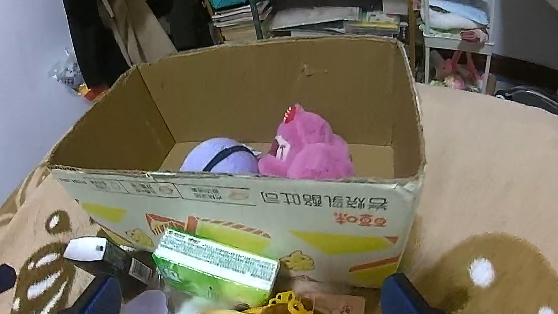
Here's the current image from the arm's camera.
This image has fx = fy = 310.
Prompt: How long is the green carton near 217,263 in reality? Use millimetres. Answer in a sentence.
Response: The real-world length of the green carton near 217,263 comes to approximately 76 mm.

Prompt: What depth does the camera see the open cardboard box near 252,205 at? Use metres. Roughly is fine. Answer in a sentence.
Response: Measured from the camera, the open cardboard box near 252,205 is 0.15 m away.

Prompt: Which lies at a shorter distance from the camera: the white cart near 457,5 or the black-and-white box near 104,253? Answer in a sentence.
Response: Of the white cart near 457,5 and the black-and-white box near 104,253, nearest the camera position is the black-and-white box.

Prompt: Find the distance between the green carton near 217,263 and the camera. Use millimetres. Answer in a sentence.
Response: The camera sees the green carton near 217,263 at a depth of 179 mm.

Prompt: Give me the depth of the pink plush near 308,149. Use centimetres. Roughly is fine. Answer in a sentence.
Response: Seen from the camera, the pink plush near 308,149 lies at a depth of 23 cm.

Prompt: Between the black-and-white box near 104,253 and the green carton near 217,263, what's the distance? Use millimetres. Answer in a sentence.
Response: The green carton near 217,263 lies at a distance from the black-and-white box near 104,253 of about 87 mm.

